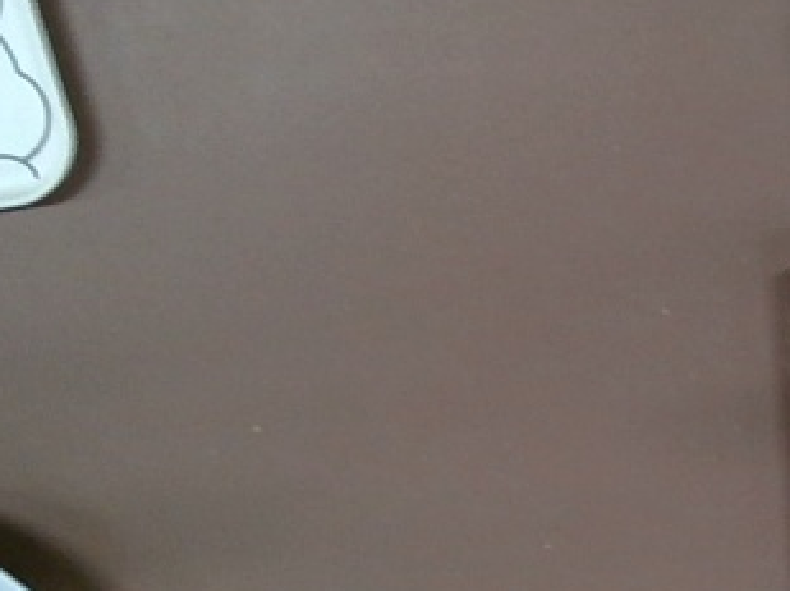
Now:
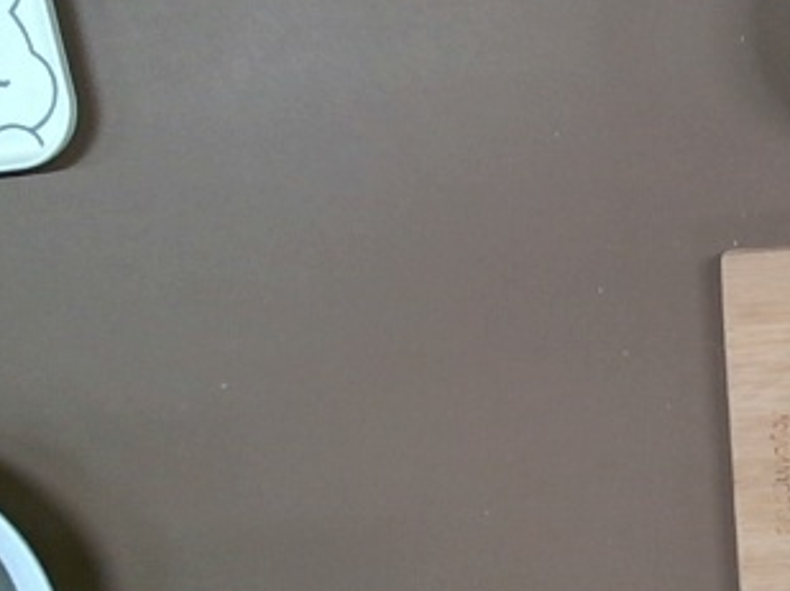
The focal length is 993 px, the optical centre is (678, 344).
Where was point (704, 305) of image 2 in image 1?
[774, 323]
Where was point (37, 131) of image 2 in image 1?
[29, 161]
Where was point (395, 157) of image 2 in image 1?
[438, 177]
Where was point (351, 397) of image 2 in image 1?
[398, 434]
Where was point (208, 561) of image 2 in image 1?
out of view
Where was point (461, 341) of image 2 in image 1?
[516, 370]
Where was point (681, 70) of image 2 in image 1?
[748, 75]
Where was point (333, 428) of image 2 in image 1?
[379, 467]
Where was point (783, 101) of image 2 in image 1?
out of view
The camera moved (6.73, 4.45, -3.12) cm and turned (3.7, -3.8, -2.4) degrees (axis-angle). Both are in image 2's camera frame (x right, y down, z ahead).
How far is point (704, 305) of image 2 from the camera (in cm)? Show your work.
Match in image 1: (774, 323)
Lens distortion: small
With the camera's turn undone = (774, 323) rotated by (-3.7, 3.8, 2.4) degrees = (841, 393)
Disparity in x = 841 - 704 = 137 px
Pixels from centre = 841 - 678 = 163 px
Depth = (focal length * move right - pixels from centre * move ahead) / disparity = (993 * 6.73 - 163 * (-3.12)) / 137 = (6682.89 - (-508.56)) / 137 = 7191.45 / 137 = 52.5 cm
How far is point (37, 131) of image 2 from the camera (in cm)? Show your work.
Match in image 1: (29, 161)
Lens distortion: too large to triangulate
Depth ≈ 51.4 cm
